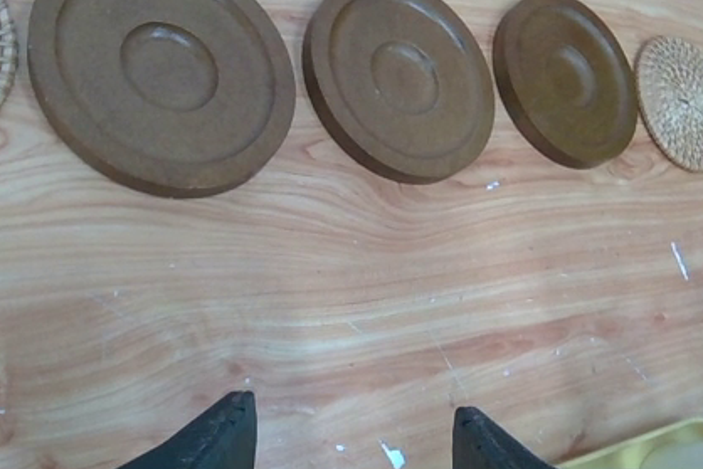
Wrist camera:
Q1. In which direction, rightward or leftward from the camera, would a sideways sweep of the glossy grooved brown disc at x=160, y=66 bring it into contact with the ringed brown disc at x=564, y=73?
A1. Rightward

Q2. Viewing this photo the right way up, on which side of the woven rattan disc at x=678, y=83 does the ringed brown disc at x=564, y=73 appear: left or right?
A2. Left

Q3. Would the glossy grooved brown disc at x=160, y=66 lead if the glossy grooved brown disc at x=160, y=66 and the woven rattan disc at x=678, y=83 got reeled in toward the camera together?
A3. Yes

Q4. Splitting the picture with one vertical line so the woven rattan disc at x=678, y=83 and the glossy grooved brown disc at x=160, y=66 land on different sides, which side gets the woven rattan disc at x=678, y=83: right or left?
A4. Right

